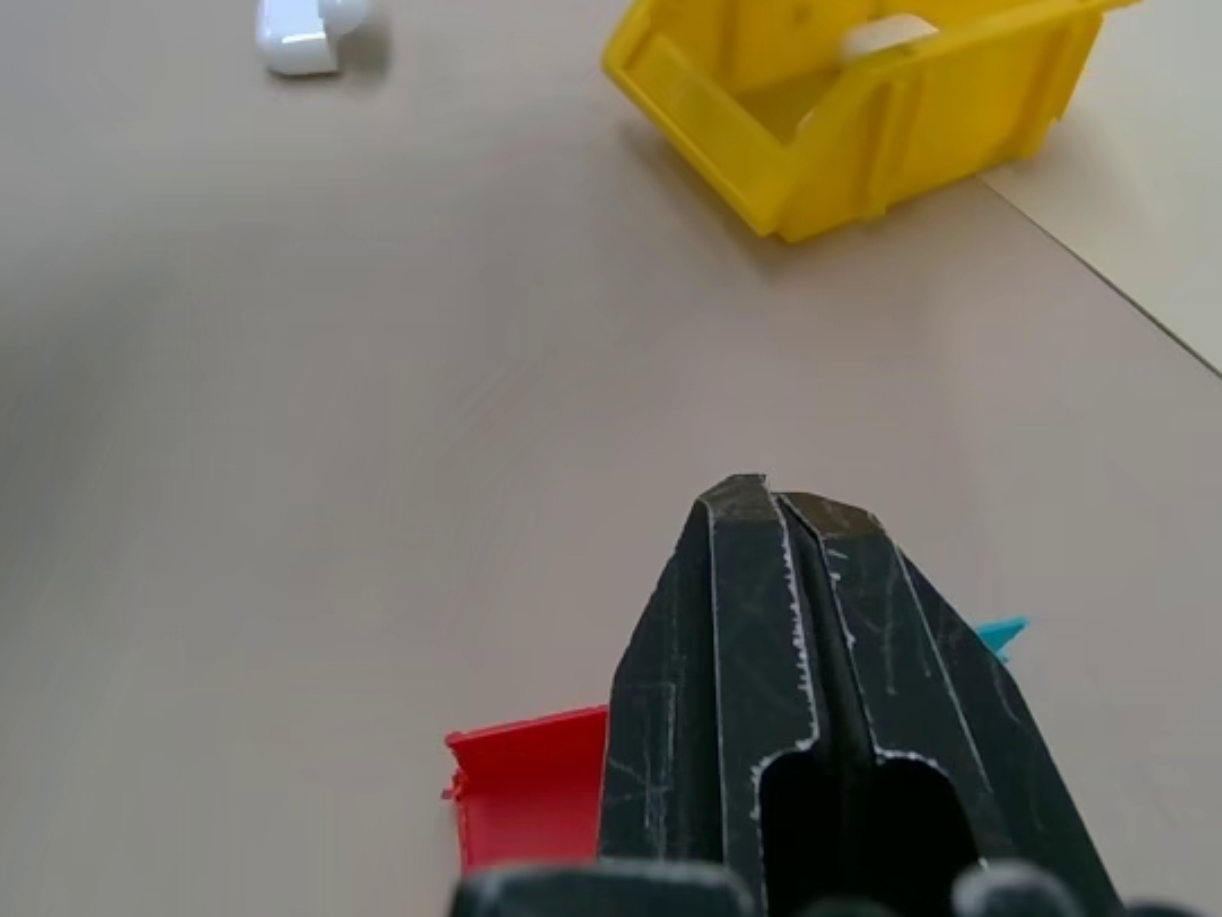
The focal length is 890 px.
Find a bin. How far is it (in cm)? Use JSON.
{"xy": [726, 48], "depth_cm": 39.5}
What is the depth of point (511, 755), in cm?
21.5
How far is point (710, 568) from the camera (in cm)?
7.2
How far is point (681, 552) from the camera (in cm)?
7.6
